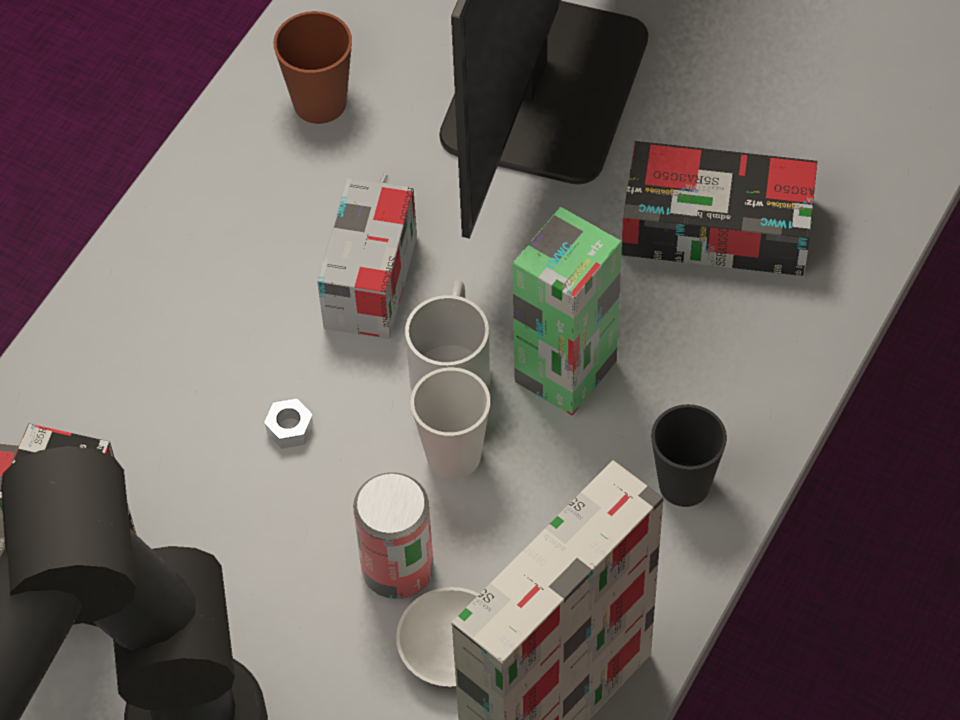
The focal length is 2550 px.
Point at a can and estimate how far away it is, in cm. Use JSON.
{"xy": [394, 535], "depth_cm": 219.5}
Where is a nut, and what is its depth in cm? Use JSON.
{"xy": [283, 414], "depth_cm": 239.2}
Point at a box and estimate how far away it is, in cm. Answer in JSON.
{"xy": [566, 310], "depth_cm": 225.1}
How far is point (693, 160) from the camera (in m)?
2.471
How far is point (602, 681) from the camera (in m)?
2.191
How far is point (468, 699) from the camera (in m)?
2.065
